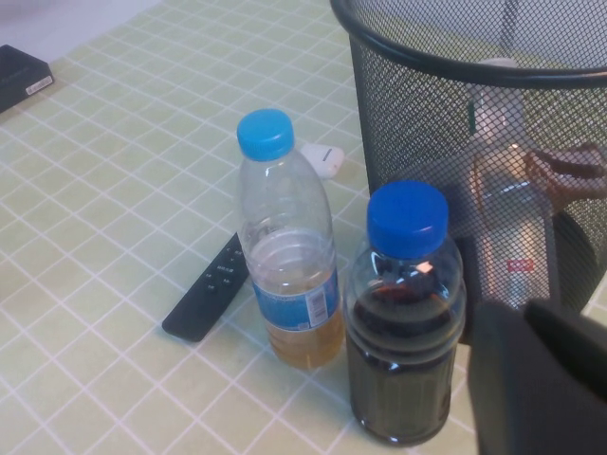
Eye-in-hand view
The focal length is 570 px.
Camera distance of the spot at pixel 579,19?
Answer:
Approximately 0.424 m.
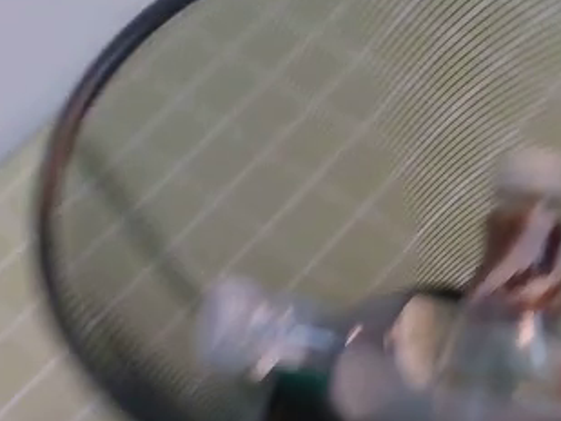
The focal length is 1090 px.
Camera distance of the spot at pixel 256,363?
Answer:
Approximately 0.477 m.
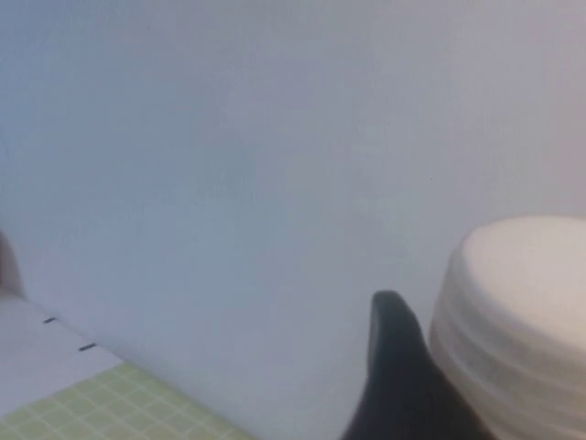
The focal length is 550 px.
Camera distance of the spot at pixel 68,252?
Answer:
Approximately 0.858 m.
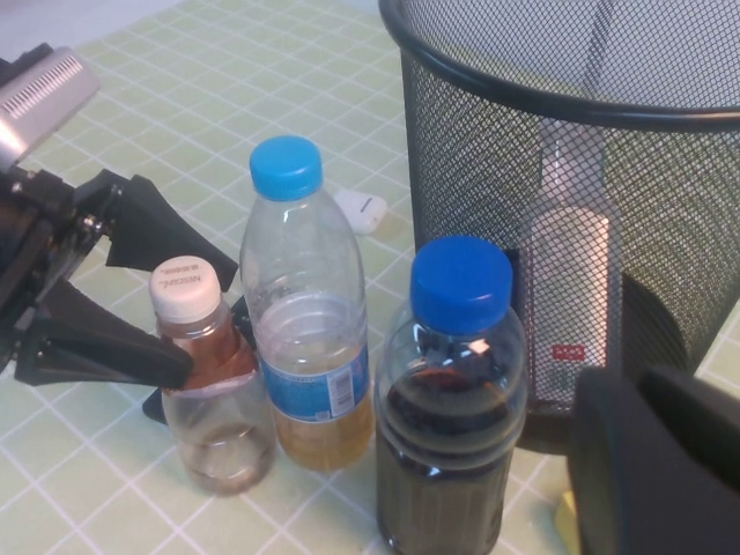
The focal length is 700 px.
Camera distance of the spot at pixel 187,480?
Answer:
Approximately 0.458 m.
